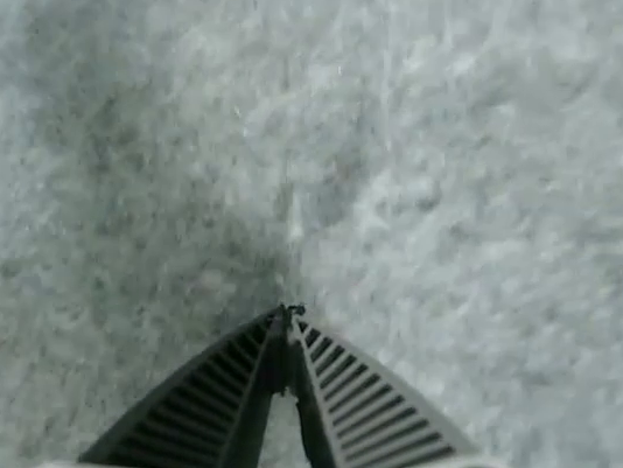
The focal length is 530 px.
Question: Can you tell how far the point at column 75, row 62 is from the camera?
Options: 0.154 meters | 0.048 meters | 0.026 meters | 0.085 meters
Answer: 0.154 meters

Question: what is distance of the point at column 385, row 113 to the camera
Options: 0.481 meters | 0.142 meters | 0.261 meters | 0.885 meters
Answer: 0.142 meters

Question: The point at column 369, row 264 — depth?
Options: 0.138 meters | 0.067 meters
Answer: 0.138 meters

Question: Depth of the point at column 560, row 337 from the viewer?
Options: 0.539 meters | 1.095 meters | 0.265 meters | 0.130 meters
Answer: 0.130 meters

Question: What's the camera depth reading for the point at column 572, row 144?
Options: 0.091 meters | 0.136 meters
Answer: 0.136 meters

